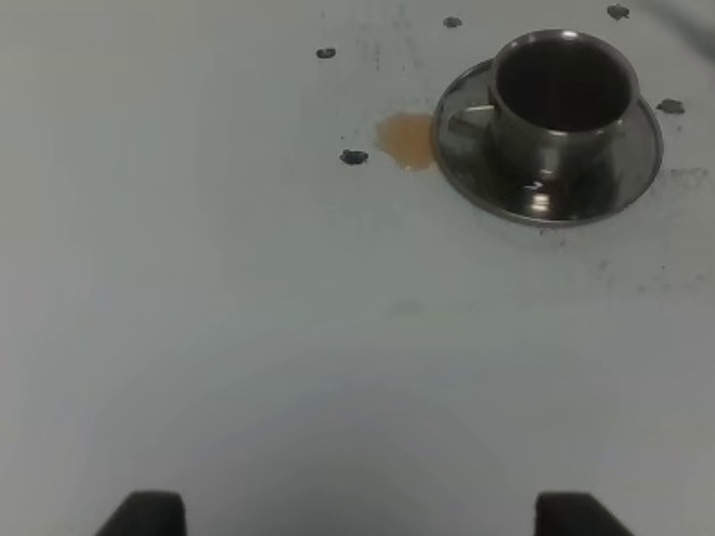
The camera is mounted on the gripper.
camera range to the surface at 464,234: 43.4 cm
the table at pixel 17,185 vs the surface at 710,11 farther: the surface at 710,11
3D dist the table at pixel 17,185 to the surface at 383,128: 15.1 cm
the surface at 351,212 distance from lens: 43.8 cm
